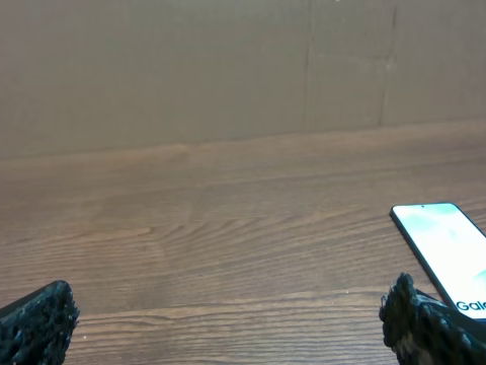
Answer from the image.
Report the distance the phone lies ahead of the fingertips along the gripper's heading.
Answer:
approx. 151 mm
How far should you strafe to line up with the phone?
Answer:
right: 217 mm
